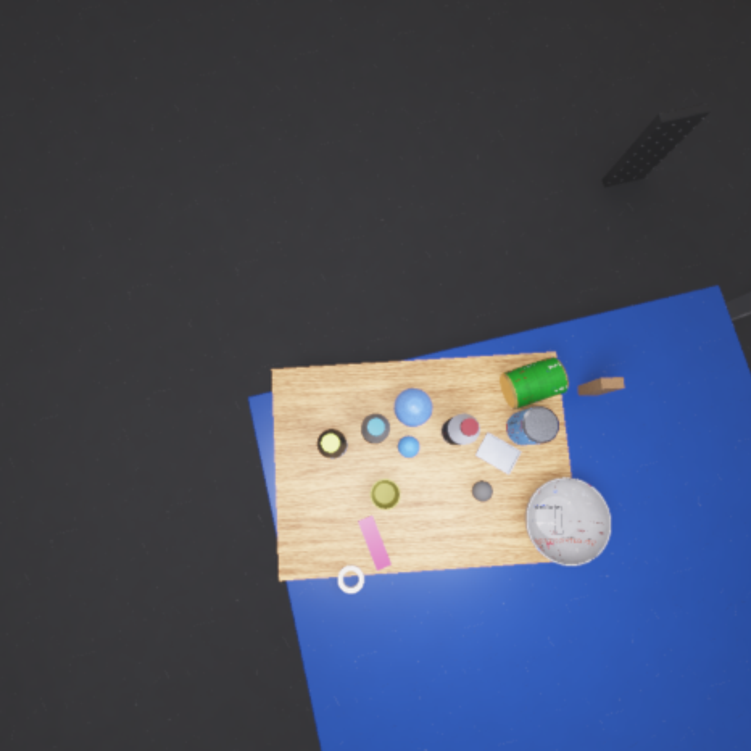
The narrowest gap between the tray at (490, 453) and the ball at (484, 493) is 0.035 m.
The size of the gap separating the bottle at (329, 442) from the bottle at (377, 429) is 0.030 m.
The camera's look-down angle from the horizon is 81°.
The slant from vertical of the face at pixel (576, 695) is 90°.
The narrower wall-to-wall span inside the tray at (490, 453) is 0.047 m.
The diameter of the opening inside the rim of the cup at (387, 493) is 0.052 m.
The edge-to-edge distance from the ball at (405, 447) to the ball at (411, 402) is 0.018 m.
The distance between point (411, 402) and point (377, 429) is 0.093 m.
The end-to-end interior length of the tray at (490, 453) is 0.070 m.
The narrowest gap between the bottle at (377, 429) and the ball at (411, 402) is 0.020 m.
